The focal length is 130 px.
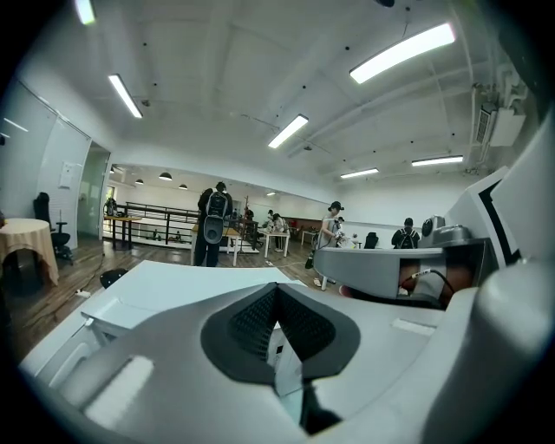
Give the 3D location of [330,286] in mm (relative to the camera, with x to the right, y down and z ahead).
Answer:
(1032, 1310, 2294)

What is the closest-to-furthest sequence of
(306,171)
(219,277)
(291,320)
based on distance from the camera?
(291,320) < (219,277) < (306,171)

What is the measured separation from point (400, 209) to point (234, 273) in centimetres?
526.0

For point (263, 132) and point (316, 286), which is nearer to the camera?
point (316, 286)

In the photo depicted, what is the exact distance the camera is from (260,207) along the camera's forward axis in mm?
5279

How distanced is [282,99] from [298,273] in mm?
3787

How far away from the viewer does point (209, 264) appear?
6.350 feet

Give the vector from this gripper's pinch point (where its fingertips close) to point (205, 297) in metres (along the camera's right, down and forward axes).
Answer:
(-0.151, 0.099, 0.106)

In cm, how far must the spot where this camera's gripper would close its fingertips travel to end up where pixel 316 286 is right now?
258.6

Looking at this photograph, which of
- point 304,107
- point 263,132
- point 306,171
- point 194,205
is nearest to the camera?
point 304,107

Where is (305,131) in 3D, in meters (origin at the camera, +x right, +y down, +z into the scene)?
(0.731, -2.331, 3.035)

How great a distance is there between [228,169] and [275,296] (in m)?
4.076

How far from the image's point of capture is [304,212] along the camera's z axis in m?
5.645

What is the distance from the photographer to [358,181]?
4.857 m

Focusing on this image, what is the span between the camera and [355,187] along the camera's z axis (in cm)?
497.2

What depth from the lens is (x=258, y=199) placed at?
5.241m

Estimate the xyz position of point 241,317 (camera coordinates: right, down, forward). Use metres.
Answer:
(-0.021, 0.058, 0.065)

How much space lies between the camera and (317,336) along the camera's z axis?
0.060 m

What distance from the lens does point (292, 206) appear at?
5565mm

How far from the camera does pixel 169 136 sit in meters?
2.624

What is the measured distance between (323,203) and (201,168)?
15.403 ft

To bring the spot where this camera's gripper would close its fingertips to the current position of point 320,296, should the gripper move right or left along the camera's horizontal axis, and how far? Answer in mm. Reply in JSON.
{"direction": "right", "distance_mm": 21}

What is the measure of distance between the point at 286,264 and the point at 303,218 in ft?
8.701

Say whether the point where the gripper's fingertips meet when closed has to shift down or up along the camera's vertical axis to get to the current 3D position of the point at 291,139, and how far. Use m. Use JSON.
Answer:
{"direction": "up", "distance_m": 2.408}

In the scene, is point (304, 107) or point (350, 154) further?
point (350, 154)

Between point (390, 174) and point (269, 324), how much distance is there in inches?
217.59
